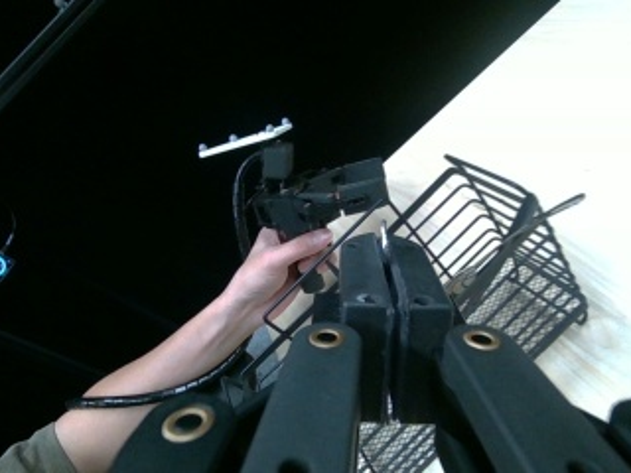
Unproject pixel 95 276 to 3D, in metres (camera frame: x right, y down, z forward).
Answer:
(-0.622, 0.114, 1.240)

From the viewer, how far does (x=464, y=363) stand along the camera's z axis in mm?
63

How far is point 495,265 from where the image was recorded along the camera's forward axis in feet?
0.718

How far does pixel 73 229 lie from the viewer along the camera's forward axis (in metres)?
1.135

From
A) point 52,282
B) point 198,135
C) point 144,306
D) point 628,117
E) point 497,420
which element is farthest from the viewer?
point 144,306

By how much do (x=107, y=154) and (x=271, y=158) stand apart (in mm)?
800

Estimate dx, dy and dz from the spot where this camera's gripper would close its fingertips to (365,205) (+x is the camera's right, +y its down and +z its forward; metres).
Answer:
(0.028, -0.032, 0.241)

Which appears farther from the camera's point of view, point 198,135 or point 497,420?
point 198,135

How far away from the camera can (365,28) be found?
1.026 m

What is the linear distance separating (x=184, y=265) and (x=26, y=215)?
41.0 cm

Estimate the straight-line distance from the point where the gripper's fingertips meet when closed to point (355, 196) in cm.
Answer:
23.9

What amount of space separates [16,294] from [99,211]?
0.978 ft

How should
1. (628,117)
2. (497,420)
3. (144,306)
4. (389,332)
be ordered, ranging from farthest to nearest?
1. (144,306)
2. (628,117)
3. (389,332)
4. (497,420)

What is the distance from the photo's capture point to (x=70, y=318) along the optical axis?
3.994 ft

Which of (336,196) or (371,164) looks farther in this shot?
(371,164)

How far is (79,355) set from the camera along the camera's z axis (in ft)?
3.981

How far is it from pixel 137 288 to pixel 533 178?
118.8 centimetres

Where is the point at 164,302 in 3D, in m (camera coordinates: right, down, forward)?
(-0.471, 0.207, 1.364)

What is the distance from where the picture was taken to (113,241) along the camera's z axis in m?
1.186

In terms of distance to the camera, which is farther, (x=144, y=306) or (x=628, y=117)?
(x=144, y=306)

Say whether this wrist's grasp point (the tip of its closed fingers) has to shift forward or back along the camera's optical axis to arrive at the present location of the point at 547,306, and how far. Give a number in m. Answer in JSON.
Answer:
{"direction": "forward", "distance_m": 0.201}

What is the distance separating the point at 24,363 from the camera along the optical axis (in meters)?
1.103

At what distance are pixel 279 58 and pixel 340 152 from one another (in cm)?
30.4

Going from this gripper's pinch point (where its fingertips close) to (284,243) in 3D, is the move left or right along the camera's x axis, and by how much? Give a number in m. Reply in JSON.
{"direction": "left", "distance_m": 0.041}

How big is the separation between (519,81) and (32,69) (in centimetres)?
90.2

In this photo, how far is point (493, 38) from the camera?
1.125m

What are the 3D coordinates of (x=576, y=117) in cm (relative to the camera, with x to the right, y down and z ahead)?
(25.2, -11.5, 40.0)
